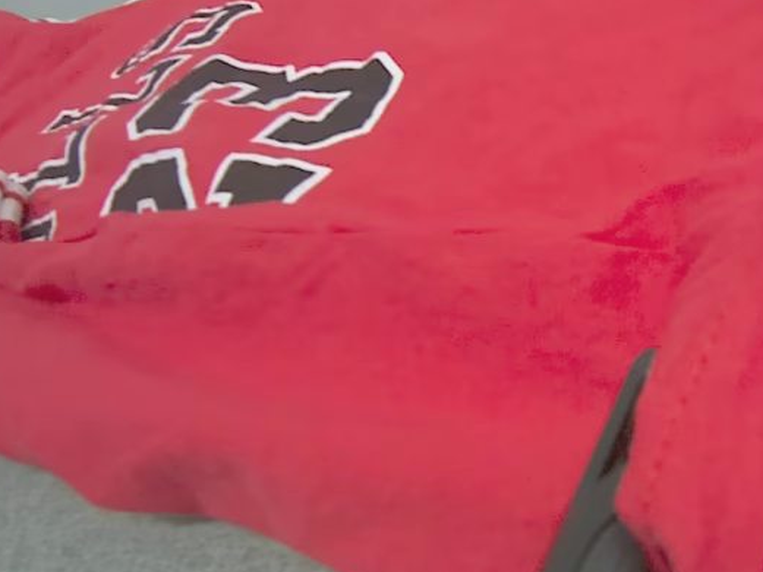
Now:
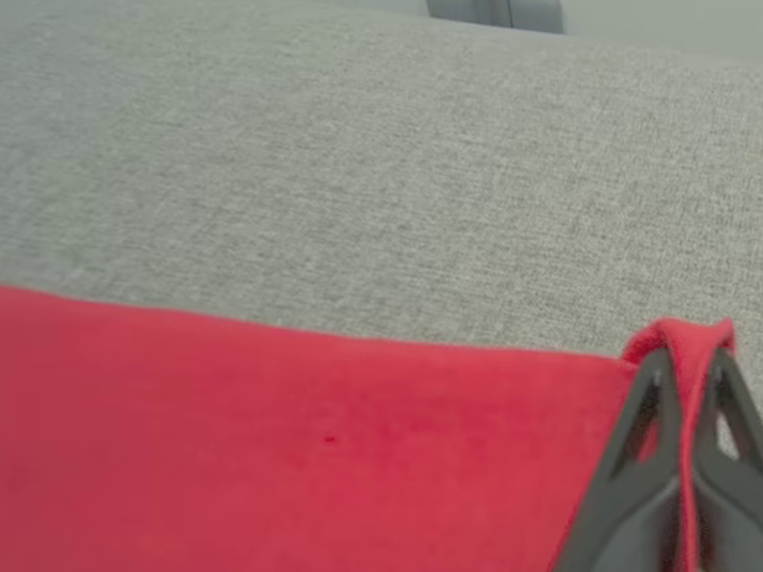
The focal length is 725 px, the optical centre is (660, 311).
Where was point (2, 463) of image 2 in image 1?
[363, 48]
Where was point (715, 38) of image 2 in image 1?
out of view
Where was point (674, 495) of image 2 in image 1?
on the gripper
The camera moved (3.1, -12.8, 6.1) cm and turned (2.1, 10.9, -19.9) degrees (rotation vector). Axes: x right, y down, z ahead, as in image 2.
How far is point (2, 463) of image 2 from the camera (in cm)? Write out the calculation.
In image 1: (363, 48)
Lens distortion: too large to triangulate
Estimated depth ≈ 13.1 cm
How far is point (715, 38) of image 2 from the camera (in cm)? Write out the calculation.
In image 1: out of view, so can't triangulate
Estimated depth ≈ 55.1 cm
